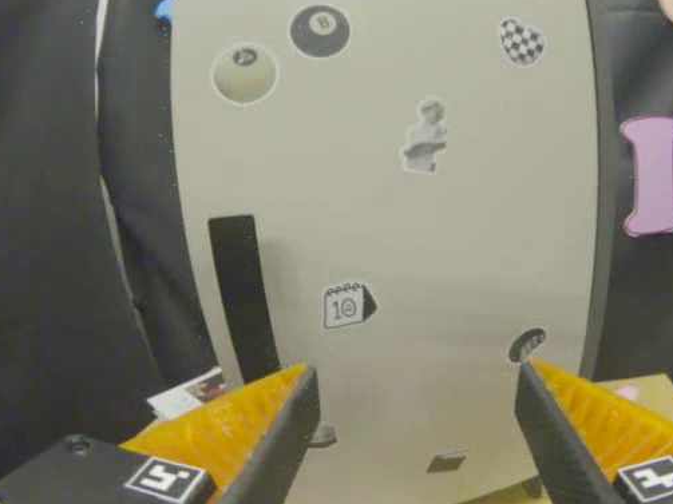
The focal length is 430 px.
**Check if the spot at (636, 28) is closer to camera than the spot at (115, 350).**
Yes.

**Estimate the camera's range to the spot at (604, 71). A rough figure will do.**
About 288 mm.

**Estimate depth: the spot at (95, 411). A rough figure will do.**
About 1008 mm.

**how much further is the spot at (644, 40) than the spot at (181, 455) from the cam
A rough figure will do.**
About 556 mm.

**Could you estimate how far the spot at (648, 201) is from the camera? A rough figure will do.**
About 770 mm.

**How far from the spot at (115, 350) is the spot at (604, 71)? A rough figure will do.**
About 1276 mm.

